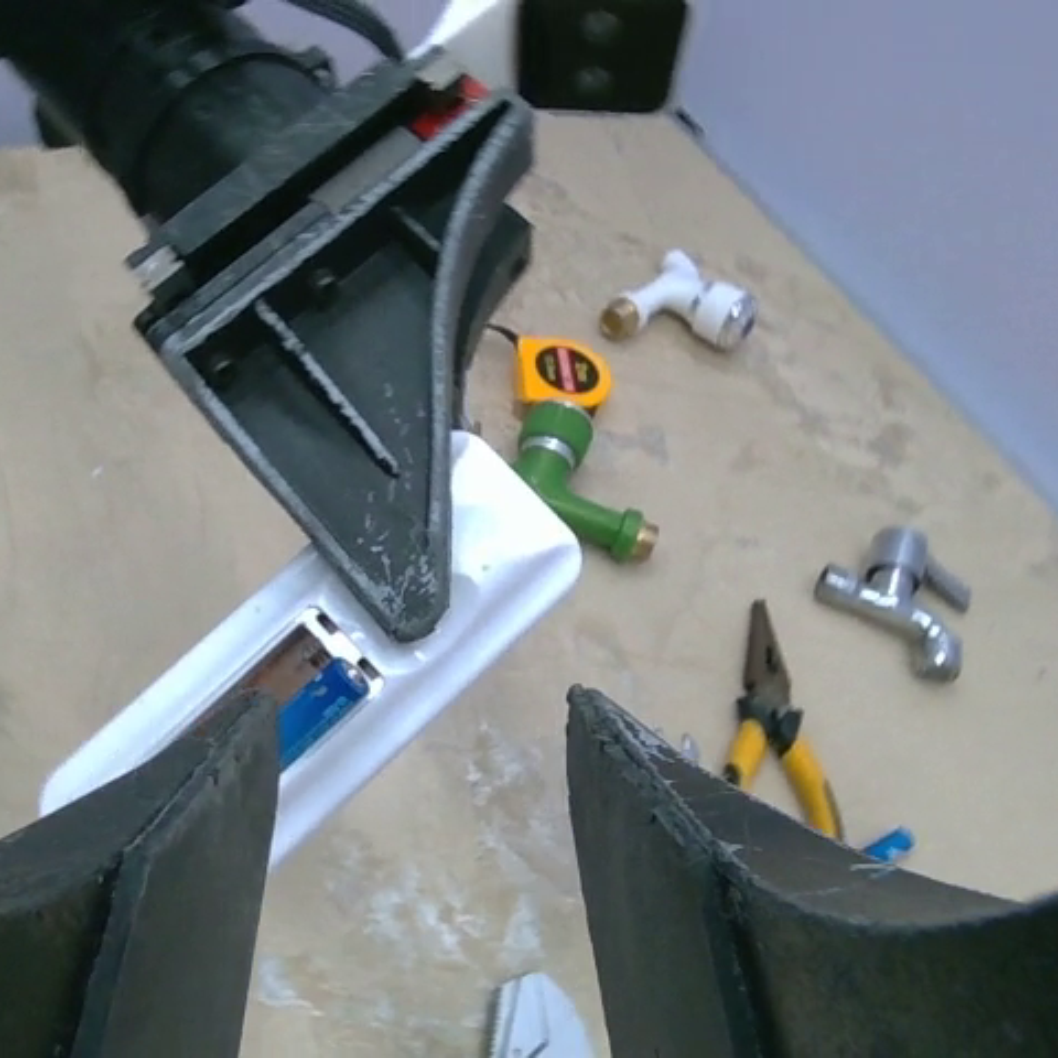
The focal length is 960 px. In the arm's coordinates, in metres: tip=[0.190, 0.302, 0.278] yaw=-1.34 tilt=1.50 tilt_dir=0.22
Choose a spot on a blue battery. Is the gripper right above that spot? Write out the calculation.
Blue battery: pixel (336, 693)
Where the gripper would land: (312, 1055)
Offset right in the image ~ -0.011 m (measured parallel to the ground, though from here the point appears right of the landing spot)
Offset up in the image ~ 0.031 m
Image right, in the arm's axes = (cos(yaw), sin(yaw)) = (cos(-1.34), sin(-1.34)) = (0.229, -0.973)
Image up, in the arm's axes = (-sin(yaw), cos(yaw)) = (0.973, 0.229)
Move = offset right * image right + offset up * image up = -0.011 * (0.229, -0.973) + 0.031 * (0.973, 0.229) = (0.028, 0.018) m
Target = tip + move = (0.190, 0.302) + (0.028, 0.018) = (0.218, 0.320) m
Distance to move = sqrt(0.028**2 + 0.018**2) = 0.033 m
Lined up (within 0.02 m)? 0.033 >= 0.02, so no
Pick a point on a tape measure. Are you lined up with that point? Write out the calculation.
Tape measure: pixel (563, 373)
Where the gripper would land: (312, 1055)
Offset right in the image ~ 0.117 m
Offset up in the image ~ 0.363 m
Image right, in the arm's axes = (cos(yaw), sin(yaw)) = (cos(-1.34), sin(-1.34)) = (0.229, -0.973)
Image up, in the arm's axes = (-sin(yaw), cos(yaw)) = (0.973, 0.229)
Move = offset right * image right + offset up * image up = 0.117 * (0.229, -0.973) + 0.363 * (0.973, 0.229) = (0.380, -0.031) m
Target = tip + move = (0.190, 0.302) + (0.380, -0.031) = (0.570, 0.271) m
Distance to move = sqrt(0.380**2 + (-0.031)**2) = 0.381 m
Lined up (within 0.02 m)? 0.381 >= 0.02, so no
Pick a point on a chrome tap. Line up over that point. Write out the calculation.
Chrome tap: pixel (873, 596)
Where the gripper would land: (312, 1055)
Offset right in the image ~ 0.283 m
Offset up in the image ~ 0.230 m
Image right, in the arm's axes = (cos(yaw), sin(yaw)) = (cos(-1.34), sin(-1.34)) = (0.229, -0.973)
Image up, in the arm's axes = (-sin(yaw), cos(yaw)) = (0.973, 0.229)
Move = offset right * image right + offset up * image up = 0.283 * (0.229, -0.973) + 0.230 * (0.973, 0.229) = (0.289, -0.223) m
Target = tip + move = (0.190, 0.302) + (0.289, -0.223) = (0.479, 0.079) m
Distance to move = sqrt(0.289**2 + (-0.223)**2) = 0.365 m
Lined up already (within 0.02 m)? 0.365 >= 0.02, so no
